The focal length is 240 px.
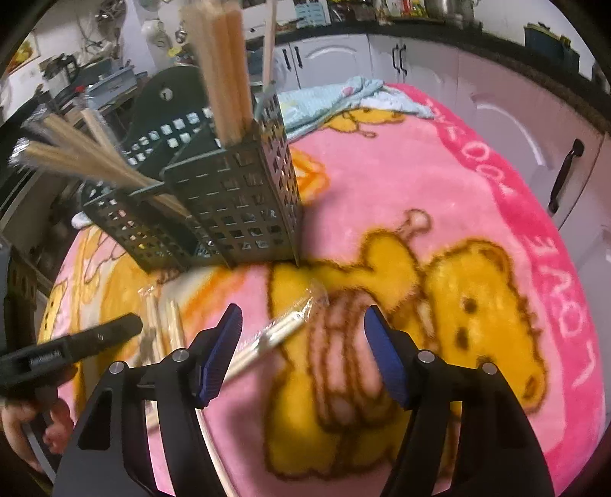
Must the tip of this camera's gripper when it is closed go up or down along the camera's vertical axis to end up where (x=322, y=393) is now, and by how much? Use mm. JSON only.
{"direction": "down", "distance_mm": 50}

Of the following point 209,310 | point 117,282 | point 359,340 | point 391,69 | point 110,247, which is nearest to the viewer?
point 359,340

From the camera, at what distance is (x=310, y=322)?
0.153m

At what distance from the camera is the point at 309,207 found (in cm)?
21.7

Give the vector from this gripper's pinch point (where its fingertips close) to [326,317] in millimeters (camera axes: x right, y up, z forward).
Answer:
(14, -8, 24)

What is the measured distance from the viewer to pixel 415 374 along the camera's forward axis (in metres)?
0.067

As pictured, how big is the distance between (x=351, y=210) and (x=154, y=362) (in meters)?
0.215

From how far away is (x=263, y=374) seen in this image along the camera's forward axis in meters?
0.137

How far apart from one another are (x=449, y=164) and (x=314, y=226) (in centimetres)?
17.6

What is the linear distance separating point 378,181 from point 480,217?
4.25 inches

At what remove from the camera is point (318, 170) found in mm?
250

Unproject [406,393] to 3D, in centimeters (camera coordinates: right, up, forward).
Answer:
(3.4, -4.7, 6.2)

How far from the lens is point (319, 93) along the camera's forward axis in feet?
1.180

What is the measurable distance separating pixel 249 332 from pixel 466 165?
0.284 m

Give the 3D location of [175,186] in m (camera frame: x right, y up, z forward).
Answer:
(-0.076, 0.038, 0.120)

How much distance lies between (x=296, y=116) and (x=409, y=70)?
62.6 cm

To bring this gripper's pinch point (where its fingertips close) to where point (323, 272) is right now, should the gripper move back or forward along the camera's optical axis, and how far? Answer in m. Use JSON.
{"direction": "forward", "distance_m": 0.045}

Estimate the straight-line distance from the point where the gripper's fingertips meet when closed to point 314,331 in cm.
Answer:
2.6

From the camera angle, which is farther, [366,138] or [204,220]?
[366,138]

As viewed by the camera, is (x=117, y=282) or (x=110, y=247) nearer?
(x=117, y=282)

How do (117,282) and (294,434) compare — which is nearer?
(294,434)

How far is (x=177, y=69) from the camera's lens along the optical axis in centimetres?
11.6

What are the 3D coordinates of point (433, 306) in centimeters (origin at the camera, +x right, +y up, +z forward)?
(8.9, -3.8, 14.0)

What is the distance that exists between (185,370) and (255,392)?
0.264 ft

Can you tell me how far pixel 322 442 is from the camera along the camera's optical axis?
0.340 ft

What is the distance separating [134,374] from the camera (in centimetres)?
6.2

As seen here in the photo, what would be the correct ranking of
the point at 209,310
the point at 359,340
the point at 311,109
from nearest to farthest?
the point at 359,340, the point at 209,310, the point at 311,109
